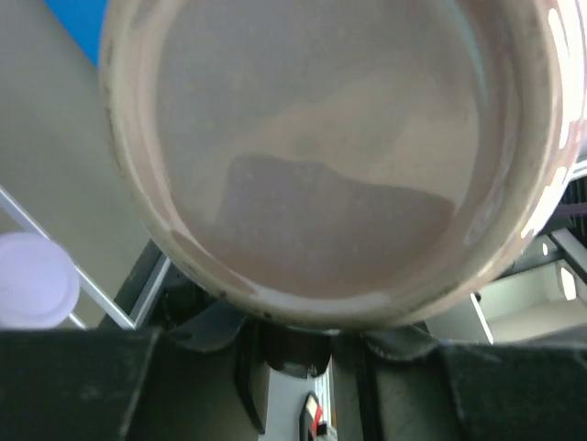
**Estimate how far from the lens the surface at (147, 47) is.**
8.2 cm

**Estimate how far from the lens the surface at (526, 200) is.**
7.1 cm

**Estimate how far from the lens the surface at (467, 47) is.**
7.6 cm

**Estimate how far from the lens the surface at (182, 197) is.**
9.1 cm

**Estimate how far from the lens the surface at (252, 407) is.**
8.0 cm

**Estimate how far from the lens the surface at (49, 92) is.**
46.1 cm

